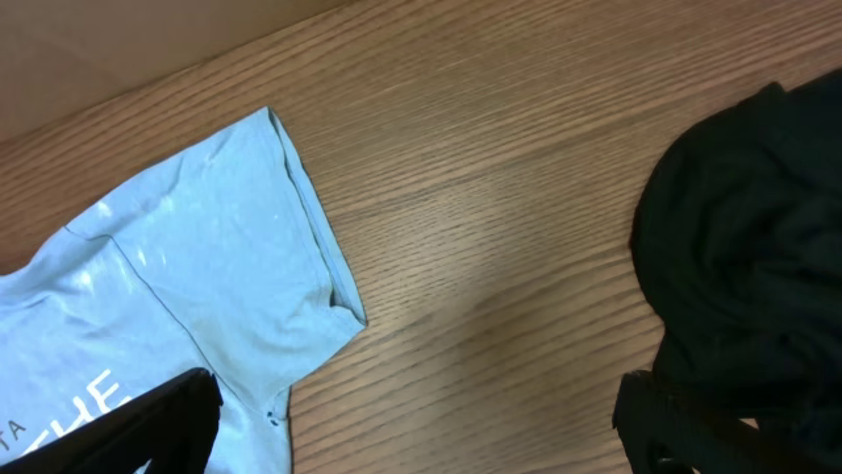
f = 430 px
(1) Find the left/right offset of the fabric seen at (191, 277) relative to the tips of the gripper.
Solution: Left by 176 mm
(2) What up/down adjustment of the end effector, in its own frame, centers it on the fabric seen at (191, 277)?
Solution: Down by 95 mm
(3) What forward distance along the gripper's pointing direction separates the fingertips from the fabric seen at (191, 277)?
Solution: 212 mm
